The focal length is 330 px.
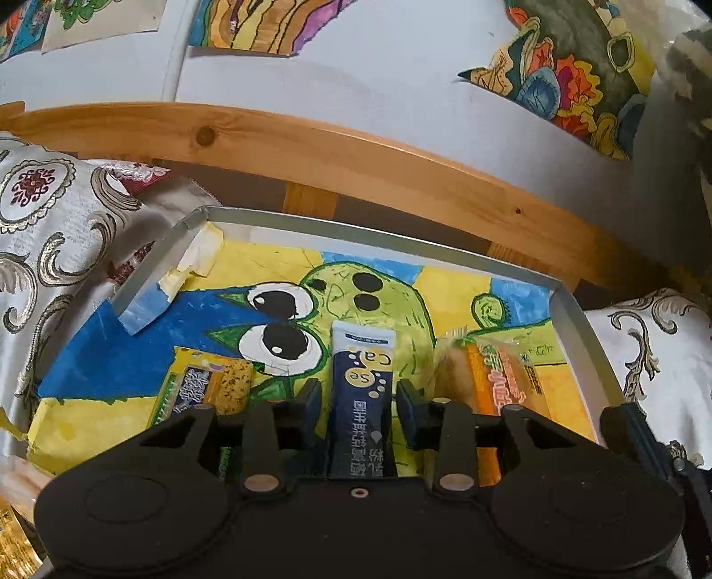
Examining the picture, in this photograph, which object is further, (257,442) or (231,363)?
(231,363)

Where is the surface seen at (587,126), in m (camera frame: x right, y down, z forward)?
(0.263, -0.208, 0.276)

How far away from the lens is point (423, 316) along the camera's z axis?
26.1 cm

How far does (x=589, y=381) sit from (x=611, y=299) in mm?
154

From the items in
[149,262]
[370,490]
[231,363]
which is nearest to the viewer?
[370,490]

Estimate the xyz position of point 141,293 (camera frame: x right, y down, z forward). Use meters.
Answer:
(-0.154, -0.009, 0.199)

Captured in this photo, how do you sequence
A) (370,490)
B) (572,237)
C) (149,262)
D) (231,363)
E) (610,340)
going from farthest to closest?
(572,237) > (610,340) > (149,262) > (231,363) > (370,490)

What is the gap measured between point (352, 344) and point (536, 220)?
0.210 metres

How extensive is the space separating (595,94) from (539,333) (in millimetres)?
293

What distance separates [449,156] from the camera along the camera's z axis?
1.028ft

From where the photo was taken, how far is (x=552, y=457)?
0.062 metres

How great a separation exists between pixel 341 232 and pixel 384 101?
0.146 metres

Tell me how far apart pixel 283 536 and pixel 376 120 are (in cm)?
34.1

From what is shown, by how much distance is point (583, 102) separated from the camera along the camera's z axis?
26.2cm

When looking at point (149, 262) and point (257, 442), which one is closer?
point (257, 442)

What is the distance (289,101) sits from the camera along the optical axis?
11.34 inches

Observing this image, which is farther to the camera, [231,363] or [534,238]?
[534,238]

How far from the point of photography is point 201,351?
0.654ft

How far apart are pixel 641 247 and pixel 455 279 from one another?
32.5 cm

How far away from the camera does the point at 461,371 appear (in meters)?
0.156

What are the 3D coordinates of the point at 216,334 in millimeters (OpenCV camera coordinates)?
(-98, 19, 213)

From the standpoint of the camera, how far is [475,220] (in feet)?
0.914

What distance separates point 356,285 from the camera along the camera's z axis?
0.273m
